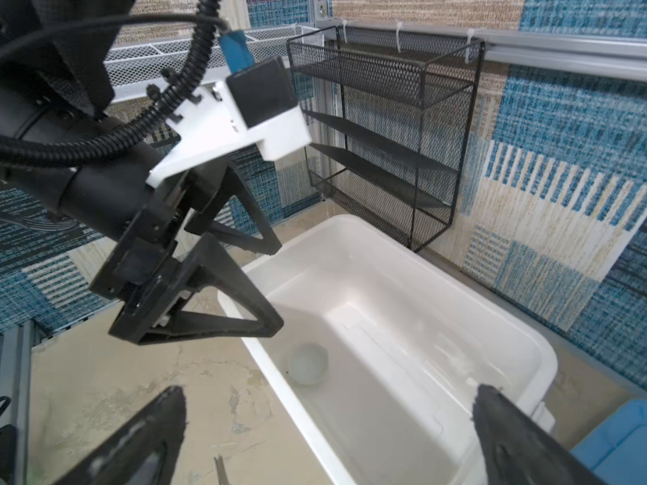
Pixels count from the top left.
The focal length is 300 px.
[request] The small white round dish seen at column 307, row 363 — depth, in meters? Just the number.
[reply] 0.476
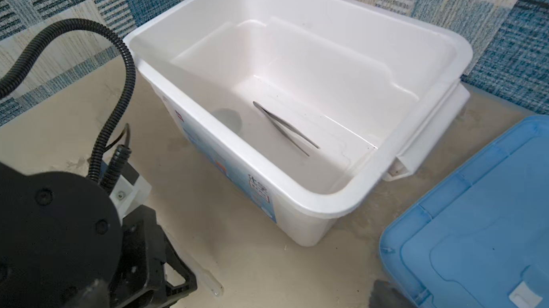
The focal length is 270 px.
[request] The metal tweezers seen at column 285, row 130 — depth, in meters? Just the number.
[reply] 0.437
